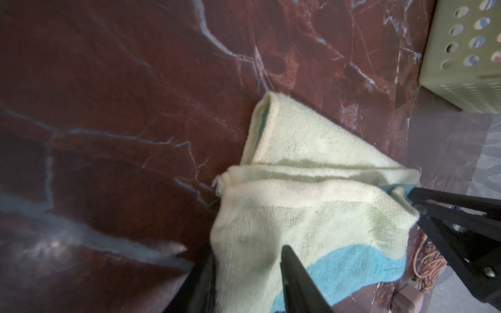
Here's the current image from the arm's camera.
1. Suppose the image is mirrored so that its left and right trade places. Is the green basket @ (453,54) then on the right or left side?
left
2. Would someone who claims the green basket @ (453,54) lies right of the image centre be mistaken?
no
